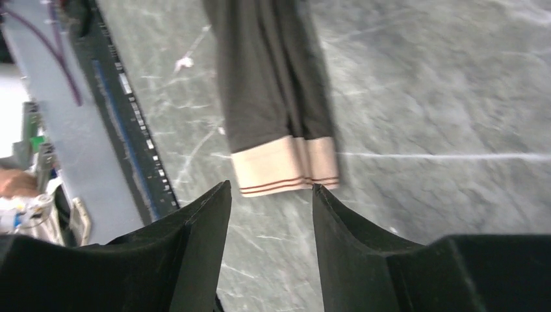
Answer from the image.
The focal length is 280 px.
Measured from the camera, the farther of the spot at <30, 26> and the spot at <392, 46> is the spot at <30, 26>.
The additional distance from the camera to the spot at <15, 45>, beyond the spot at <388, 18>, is 60 cm.
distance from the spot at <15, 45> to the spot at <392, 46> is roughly 100 cm
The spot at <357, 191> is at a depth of 19 cm.
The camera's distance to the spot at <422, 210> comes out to 17 cm.
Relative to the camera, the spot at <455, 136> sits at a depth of 15 cm.
